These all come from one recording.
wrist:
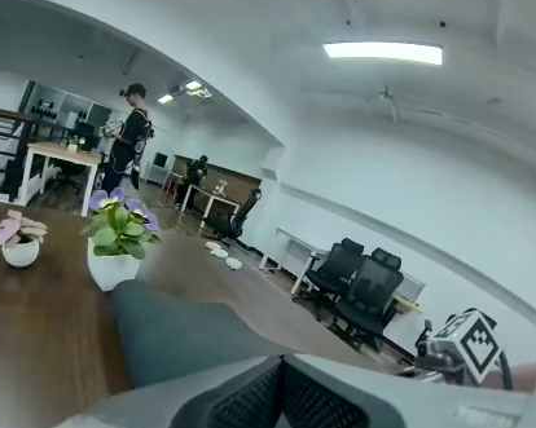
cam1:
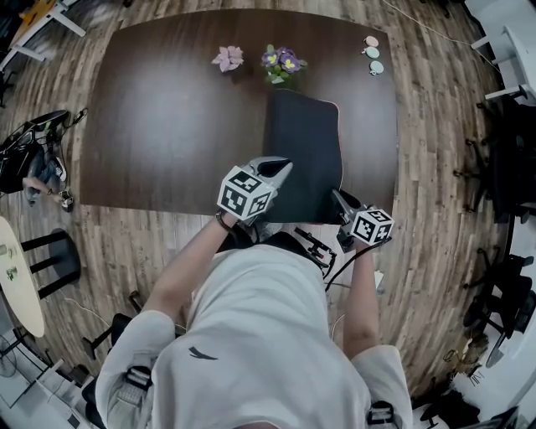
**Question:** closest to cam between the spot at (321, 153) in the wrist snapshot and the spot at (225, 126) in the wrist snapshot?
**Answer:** The spot at (321, 153) in the wrist snapshot

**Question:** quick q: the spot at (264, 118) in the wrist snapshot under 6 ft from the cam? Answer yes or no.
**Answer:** No

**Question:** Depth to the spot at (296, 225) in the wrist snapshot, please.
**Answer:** 10.4 ft

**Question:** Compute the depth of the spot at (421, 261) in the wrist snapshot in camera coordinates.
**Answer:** 6.3 ft

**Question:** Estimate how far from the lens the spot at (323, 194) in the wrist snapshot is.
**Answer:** 9.5 ft

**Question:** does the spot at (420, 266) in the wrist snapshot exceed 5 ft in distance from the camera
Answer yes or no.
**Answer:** Yes

